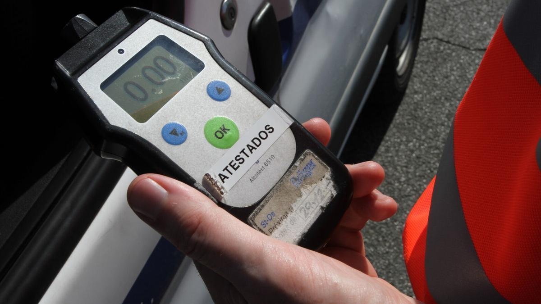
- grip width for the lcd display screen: 4 cm
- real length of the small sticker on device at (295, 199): 4 cm
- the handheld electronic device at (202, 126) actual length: 13 cm
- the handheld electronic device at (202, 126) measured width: 5 cm
